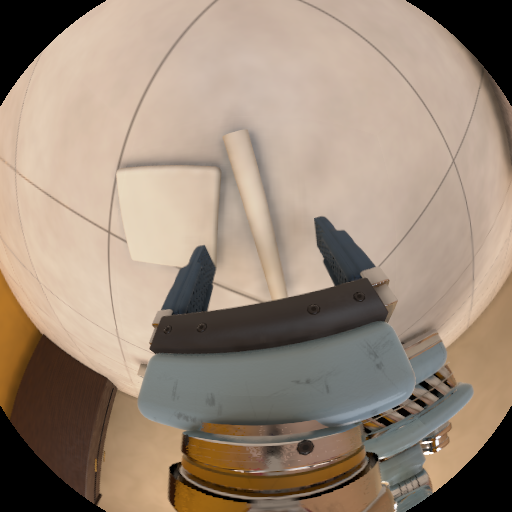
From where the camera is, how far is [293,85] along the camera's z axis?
10.5 centimetres

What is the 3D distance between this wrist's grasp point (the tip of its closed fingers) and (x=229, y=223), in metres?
0.052

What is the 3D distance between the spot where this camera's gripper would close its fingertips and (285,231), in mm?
49

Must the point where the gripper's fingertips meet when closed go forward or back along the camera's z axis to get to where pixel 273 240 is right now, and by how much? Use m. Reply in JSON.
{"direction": "forward", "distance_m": 0.023}

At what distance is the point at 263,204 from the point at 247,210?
0.016m

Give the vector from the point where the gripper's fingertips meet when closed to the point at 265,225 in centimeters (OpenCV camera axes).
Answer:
(0.4, -1.9, 1.1)

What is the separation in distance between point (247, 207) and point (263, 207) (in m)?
0.014

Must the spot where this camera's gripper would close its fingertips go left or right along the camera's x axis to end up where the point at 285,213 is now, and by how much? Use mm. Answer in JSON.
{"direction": "right", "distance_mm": 26}

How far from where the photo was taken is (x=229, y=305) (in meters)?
0.258

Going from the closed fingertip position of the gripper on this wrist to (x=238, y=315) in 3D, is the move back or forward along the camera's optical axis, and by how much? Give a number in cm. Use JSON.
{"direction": "back", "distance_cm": 8.7}

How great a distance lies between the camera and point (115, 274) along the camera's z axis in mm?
225

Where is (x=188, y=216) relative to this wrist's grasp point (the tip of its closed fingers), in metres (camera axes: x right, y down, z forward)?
(-0.072, -0.030, 0.013)

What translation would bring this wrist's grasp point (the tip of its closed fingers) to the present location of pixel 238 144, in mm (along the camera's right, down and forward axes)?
(-19, -78, -31)

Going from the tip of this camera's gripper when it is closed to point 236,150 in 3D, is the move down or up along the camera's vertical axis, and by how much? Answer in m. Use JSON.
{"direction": "up", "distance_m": 0.074}

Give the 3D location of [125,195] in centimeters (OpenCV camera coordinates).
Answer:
(-13.9, -6.5, 14.8)

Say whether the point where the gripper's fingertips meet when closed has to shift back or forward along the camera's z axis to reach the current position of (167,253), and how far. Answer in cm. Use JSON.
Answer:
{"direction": "forward", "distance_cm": 3.7}

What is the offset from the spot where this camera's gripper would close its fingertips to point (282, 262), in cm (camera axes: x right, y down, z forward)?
(2.7, 1.8, 6.1)

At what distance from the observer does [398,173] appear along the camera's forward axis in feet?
0.477

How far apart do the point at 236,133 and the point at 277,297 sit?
0.604ft

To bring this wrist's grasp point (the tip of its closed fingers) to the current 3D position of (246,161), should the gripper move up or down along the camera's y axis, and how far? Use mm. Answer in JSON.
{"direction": "up", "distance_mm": 67}
